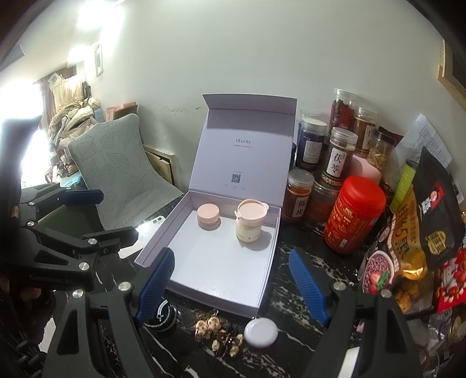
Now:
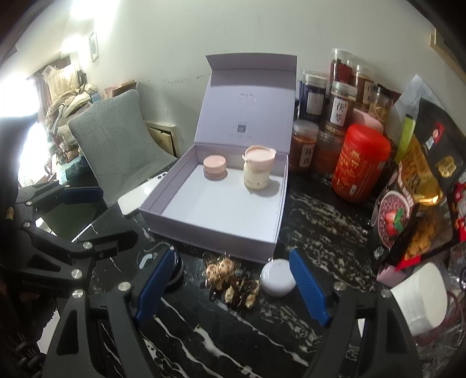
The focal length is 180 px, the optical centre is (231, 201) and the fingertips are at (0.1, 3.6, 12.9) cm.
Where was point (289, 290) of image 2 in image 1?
[269, 343]
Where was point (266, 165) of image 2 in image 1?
[257, 222]
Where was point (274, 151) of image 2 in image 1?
[266, 207]
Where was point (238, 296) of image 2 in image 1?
[223, 348]
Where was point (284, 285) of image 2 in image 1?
[264, 341]
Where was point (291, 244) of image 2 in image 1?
[276, 299]
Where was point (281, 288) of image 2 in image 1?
[262, 343]
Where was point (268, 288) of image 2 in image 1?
[250, 341]
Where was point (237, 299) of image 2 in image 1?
[222, 350]
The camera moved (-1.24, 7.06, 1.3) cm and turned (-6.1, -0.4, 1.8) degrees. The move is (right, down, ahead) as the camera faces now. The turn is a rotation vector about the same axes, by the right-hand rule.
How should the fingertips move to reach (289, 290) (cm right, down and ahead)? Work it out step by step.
Match in image 1: (269, 343)
Lens distortion: too large to triangulate
Depth: about 19.8 cm
Right of the camera: about 7.2 cm
Down from the camera: about 11.2 cm
From the fingertips = (right, down, depth) - fingertips = (7.2, 11.2, 19.8) - (0.1, 3.6, 12.9) = (7.1, 7.6, 6.9) cm
Is that point where the fingertips would close? no
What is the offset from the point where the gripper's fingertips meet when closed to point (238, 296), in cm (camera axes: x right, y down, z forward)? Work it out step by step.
Match in image 1: (223, 348)
Lens distortion: too large to triangulate
Depth: about 19.8 cm
Right of the camera: about 0.8 cm
Down from the camera: about 11.7 cm
From the fingertips = (right, down, depth) - fingertips = (0.8, 11.7, 19.8) - (0.1, 3.6, 12.9) = (0.7, 8.1, 6.9) cm
Is that point where the fingertips would close? no
